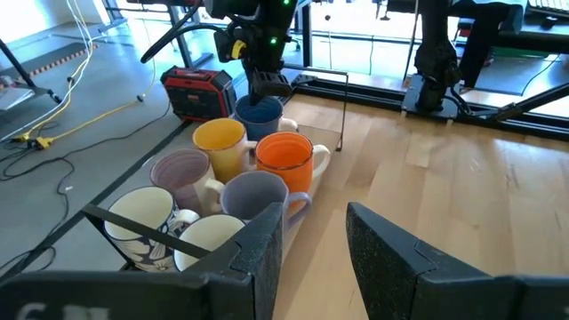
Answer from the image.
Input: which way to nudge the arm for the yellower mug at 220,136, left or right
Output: Left
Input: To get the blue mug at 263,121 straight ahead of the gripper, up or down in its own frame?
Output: Down
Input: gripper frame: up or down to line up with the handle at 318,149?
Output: Down
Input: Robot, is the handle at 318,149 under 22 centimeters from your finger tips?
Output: No
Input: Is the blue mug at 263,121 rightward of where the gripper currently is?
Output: No
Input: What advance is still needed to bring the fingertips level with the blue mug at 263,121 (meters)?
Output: 0.416 meters
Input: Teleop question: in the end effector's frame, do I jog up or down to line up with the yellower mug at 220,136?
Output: Down
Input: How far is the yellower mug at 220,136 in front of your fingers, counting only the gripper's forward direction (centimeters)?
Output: 37.5 centimeters
